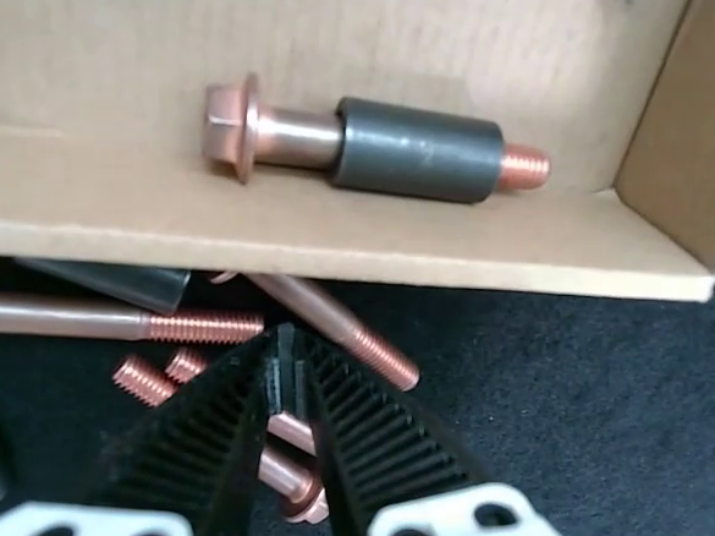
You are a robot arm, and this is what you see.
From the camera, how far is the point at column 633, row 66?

Its depth is about 12.9 cm.

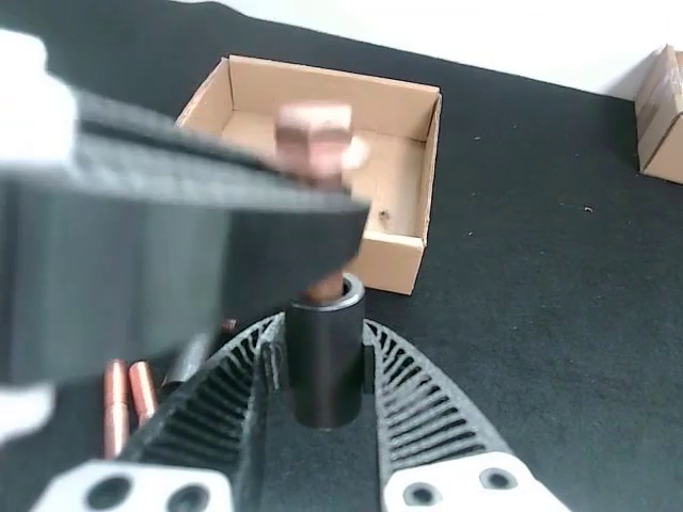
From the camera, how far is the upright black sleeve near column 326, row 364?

Its depth is about 11.6 cm.

